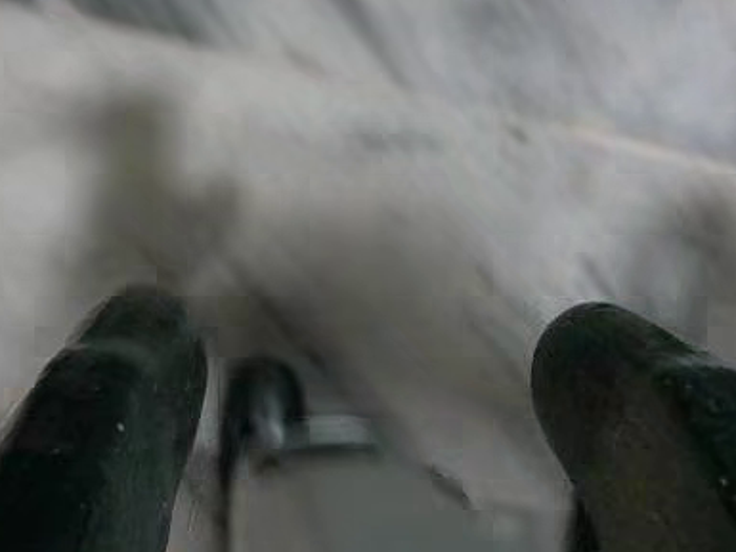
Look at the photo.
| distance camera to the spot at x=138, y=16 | 61.3 centimeters |
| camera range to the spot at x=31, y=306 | 59.6 centimeters |
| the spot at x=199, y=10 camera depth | 62.3 centimeters |
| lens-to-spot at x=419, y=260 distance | 65.3 centimeters |
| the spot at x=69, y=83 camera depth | 60.2 centimeters |
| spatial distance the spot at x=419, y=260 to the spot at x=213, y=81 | 22.4 centimeters |
